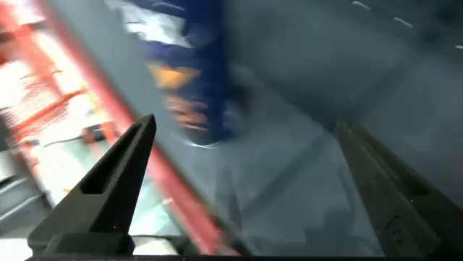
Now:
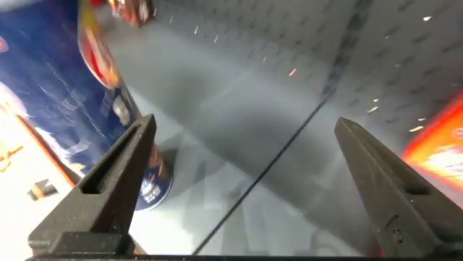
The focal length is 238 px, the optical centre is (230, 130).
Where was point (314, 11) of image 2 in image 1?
out of view
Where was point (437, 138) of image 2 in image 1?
out of view
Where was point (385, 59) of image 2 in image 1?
out of view
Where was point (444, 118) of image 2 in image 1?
out of view
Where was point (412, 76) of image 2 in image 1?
out of view
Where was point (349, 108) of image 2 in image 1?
[455, 63]
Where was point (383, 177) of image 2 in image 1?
on the gripper
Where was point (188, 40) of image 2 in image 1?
out of view
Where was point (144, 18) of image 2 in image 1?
out of view
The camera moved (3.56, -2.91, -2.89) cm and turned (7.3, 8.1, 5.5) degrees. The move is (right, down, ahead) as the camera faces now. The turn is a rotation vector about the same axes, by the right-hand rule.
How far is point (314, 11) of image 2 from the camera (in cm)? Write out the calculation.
Match in image 1: out of view, so can't triangulate
Estimated depth ~ 28.4 cm
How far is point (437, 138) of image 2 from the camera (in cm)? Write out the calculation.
Match in image 1: out of view, so can't triangulate
Estimated depth ~ 24.1 cm
